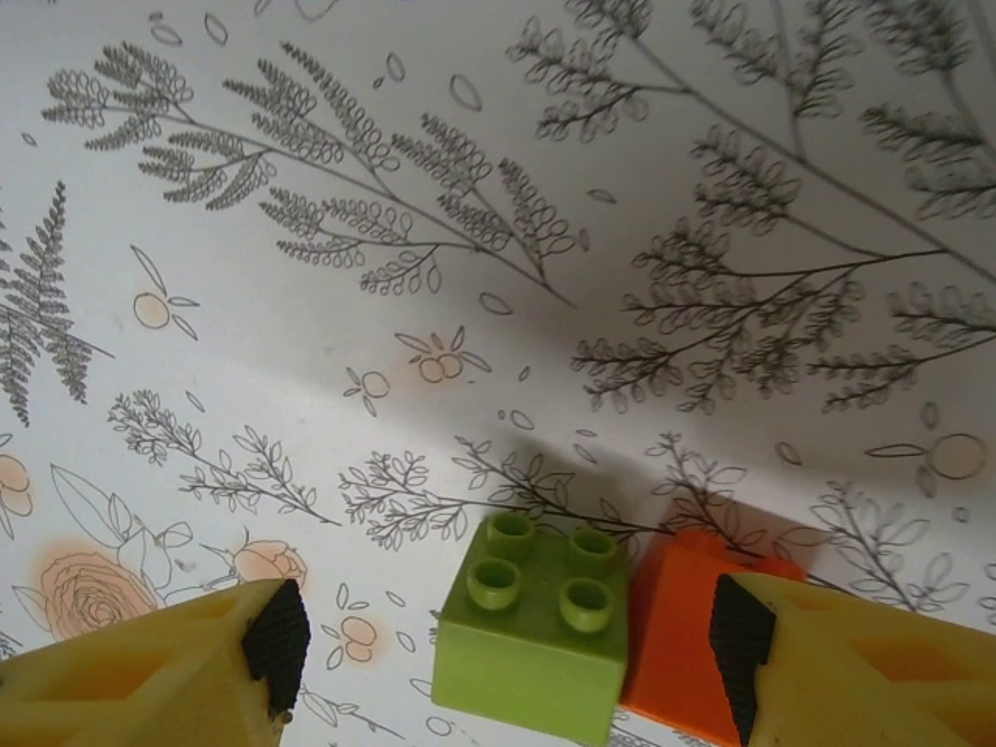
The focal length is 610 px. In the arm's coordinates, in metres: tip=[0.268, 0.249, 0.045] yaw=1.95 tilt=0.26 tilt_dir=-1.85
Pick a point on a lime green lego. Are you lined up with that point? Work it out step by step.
Lime green lego: pixel (534, 634)
Where the gripper would land: (531, 532)
Offset right in the image ≈ 0.003 m
Offset up in the image ≈ -0.009 m
Image right, in the arm's axes = (cos(yaw), sin(yaw)) = (cos(1.95), sin(1.95)) = (-0.370, 0.929)
Image up, in the arm's axes = (-sin(yaw), cos(yaw)) = (-0.929, -0.370)
Move = offset right × image right + offset up × image up = 0.003 × (-0.370, 0.929) + (-0.009) × (-0.929, -0.370) = (0.007, 0.006) m
New position = tip + move = (0.268, 0.249) + (0.007, 0.006) = (0.275, 0.255) m
Length of the move = √(0.007² + 0.006²) = 0.009 m
Lined up (within 0.02 m)? 0.009 < 0.02, so yes
